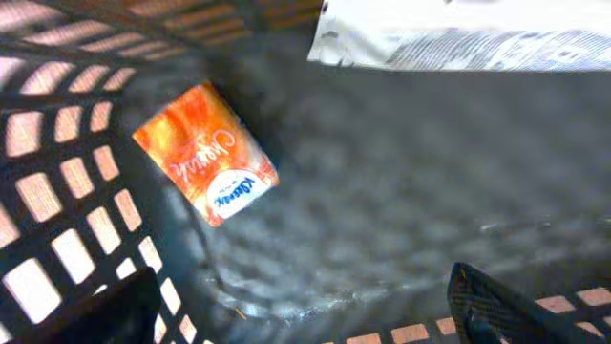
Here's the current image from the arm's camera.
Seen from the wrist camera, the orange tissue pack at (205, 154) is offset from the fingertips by 2.2 inches to the left.
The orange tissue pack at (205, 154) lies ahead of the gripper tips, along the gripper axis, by 3.6 inches.
